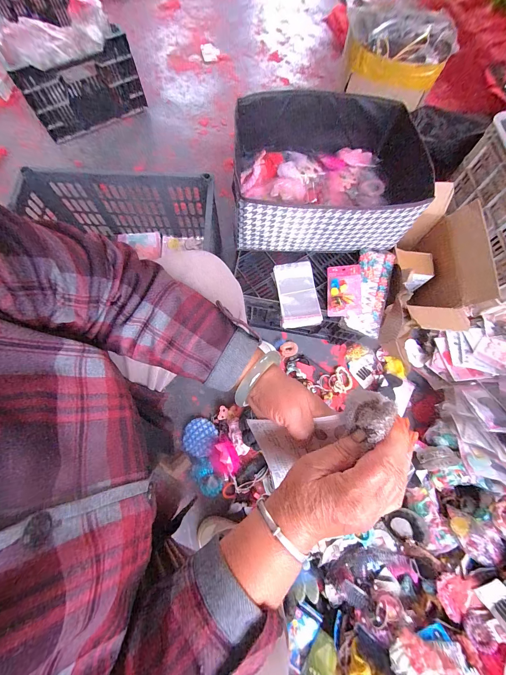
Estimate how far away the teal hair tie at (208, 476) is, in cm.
68.9
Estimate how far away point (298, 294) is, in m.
0.66
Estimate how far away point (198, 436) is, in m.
0.71
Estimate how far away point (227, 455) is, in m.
0.64
